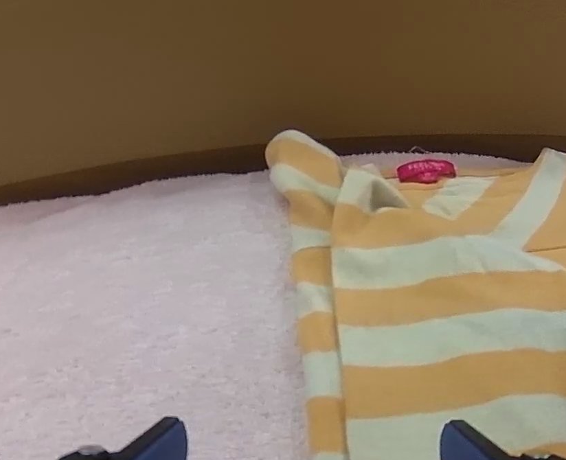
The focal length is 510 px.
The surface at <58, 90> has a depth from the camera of 351 millimeters.
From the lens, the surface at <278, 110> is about 384 millimeters away.
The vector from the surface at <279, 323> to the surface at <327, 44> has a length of 214 millimeters.
